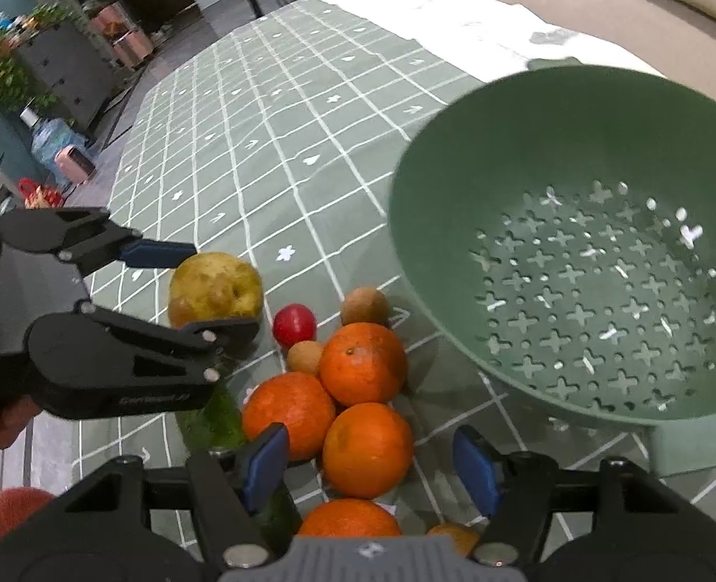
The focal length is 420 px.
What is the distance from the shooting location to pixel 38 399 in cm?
12.2

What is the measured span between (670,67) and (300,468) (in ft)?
1.518

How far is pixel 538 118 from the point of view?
8.42 inches

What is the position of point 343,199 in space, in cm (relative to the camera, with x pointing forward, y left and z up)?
(31.2, 1.1, 6.8)

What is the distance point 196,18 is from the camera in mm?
3739

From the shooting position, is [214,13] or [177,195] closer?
[177,195]

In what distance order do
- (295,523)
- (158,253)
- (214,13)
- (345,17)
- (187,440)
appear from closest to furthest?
1. (295,523)
2. (187,440)
3. (158,253)
4. (345,17)
5. (214,13)

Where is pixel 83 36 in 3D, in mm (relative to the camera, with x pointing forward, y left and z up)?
(2628, 2376, 2274)

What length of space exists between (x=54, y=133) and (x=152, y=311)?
2405mm

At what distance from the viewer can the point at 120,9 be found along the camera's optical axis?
3290 mm

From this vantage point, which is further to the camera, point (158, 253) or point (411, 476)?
point (158, 253)

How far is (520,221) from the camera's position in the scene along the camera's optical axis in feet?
0.783

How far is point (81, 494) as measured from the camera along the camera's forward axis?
0.063 m

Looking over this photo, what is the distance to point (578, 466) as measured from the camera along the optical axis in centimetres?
15.8

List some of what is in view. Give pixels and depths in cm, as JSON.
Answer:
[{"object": "colander", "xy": [606, 245], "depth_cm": 21.4}, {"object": "green vegetable", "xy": [211, 421], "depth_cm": 20.4}]

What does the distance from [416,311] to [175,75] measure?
857 millimetres

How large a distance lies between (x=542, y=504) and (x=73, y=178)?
2.535 m

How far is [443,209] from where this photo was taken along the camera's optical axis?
0.204 m
